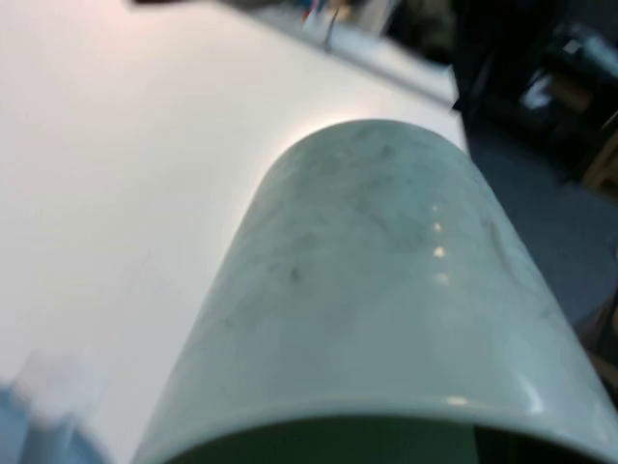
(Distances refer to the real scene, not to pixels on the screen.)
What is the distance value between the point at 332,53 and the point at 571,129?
6.779 feet

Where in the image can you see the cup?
[386, 289]

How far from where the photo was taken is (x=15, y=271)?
41.3 cm

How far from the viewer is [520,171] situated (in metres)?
2.700

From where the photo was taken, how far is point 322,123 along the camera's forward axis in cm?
77.1

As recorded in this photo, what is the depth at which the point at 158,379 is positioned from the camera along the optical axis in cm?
39.5

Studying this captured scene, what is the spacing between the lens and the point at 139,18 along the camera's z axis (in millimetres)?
787

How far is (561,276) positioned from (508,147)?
94.1 centimetres

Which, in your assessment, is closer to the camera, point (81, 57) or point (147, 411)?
point (147, 411)

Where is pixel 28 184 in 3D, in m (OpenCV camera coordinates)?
(-0.232, -0.041, 0.481)

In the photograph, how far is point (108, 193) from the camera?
510 mm

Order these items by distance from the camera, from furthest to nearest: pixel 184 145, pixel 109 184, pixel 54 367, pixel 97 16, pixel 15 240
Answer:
pixel 97 16, pixel 184 145, pixel 109 184, pixel 15 240, pixel 54 367

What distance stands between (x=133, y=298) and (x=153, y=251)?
2.14 inches

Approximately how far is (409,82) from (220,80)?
1.276 ft

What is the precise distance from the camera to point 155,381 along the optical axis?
0.393m

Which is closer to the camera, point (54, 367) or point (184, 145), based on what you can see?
point (54, 367)

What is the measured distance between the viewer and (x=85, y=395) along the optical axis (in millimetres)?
366

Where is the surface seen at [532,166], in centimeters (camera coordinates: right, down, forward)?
(107.1, -32.6, 280.8)
